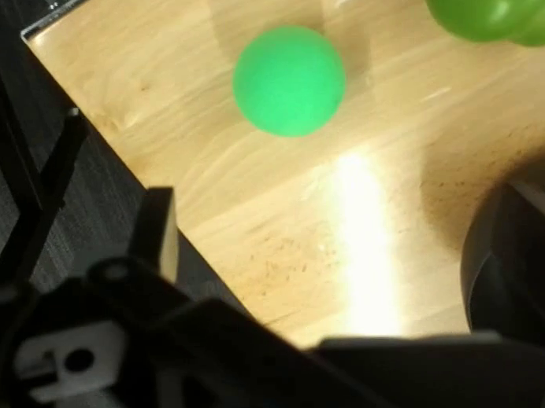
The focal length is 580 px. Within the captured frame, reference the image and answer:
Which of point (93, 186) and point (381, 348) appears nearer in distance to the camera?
point (381, 348)

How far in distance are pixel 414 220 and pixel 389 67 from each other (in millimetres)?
108

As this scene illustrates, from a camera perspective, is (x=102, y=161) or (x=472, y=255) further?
(x=102, y=161)

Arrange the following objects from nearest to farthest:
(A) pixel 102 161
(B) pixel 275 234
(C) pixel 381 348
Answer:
1. (C) pixel 381 348
2. (B) pixel 275 234
3. (A) pixel 102 161

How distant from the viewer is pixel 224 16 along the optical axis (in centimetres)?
32.5

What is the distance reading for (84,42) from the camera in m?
0.33

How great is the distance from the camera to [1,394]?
8.3 centimetres

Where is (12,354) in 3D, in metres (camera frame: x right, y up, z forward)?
(-0.041, -0.024, 0.090)

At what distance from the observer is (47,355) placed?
9.9cm

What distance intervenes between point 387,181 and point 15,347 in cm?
30.9

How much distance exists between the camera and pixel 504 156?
0.37 metres

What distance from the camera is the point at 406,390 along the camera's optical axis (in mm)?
86

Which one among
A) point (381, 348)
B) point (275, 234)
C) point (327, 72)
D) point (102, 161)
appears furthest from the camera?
point (102, 161)

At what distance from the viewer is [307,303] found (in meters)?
0.42

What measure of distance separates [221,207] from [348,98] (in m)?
0.11

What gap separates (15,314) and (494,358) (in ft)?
0.26

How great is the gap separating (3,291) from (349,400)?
0.06 meters

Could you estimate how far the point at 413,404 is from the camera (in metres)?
0.08

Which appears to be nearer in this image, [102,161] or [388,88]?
[388,88]

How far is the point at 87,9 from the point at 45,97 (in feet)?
3.44

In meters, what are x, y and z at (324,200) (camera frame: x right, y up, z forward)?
(0.034, 0.002, 0.384)

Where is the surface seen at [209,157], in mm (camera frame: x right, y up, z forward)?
(-41, 30, 369)

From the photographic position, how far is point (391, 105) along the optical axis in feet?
1.15
